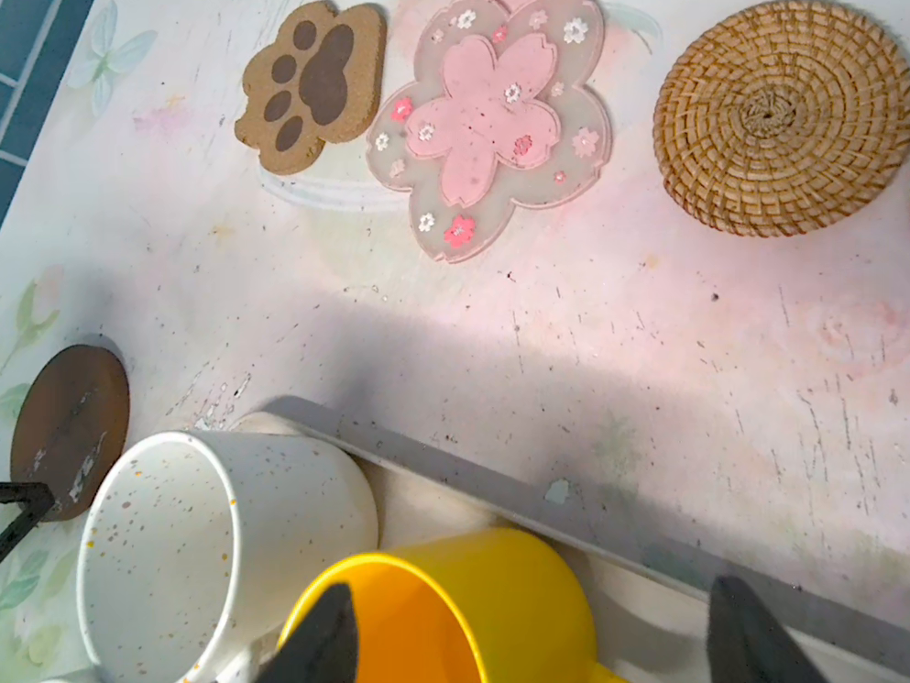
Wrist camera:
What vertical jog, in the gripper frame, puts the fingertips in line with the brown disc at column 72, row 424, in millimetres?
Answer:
196 mm down
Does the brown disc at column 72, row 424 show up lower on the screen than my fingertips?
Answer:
No
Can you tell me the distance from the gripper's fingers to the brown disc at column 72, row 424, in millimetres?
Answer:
Approx. 445 mm
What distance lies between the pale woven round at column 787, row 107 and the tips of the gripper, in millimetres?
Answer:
Approx. 246 mm
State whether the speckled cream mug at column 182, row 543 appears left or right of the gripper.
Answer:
Left
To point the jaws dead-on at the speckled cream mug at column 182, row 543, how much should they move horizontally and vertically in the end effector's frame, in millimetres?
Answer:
154 mm to the left, then 148 mm down
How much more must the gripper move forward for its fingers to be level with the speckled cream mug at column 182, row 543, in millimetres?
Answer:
Approx. 133 mm
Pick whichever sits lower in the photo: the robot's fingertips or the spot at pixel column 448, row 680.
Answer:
The spot at pixel column 448, row 680
